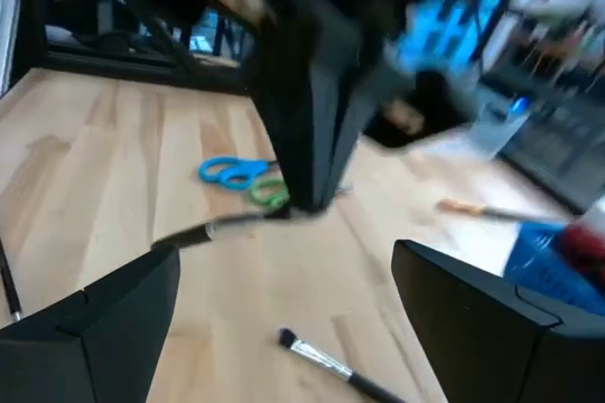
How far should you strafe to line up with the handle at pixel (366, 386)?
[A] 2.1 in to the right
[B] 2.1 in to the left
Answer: [A]
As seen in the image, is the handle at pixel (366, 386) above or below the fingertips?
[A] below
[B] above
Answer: [A]
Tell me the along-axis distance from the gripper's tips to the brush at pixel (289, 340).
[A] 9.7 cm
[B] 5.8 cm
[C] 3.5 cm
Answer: [A]
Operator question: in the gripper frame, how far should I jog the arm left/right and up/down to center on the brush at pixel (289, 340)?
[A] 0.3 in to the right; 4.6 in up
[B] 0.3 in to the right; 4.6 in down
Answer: [B]
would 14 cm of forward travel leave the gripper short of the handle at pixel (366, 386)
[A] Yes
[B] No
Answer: [B]
